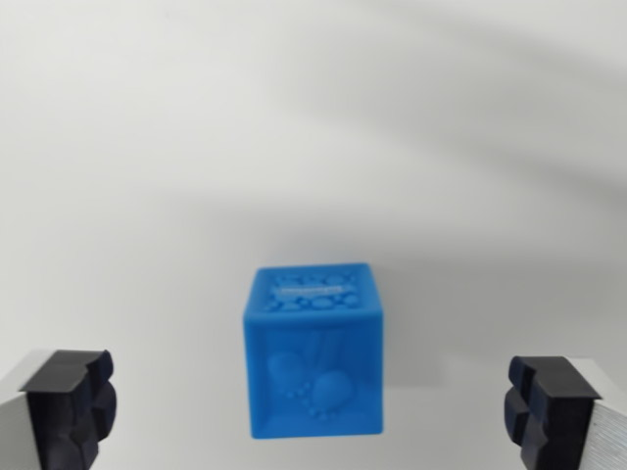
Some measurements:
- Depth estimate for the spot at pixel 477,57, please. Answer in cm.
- Close to 20.5 centimeters.
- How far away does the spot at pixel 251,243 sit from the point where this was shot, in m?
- 0.226 meters or so.
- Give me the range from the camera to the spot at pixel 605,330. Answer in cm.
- About 24.0 centimeters from the camera.
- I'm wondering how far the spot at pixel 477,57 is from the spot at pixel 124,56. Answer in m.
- 0.144 meters
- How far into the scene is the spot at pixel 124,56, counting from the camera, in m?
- 0.204 meters.
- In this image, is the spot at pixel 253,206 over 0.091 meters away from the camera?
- yes
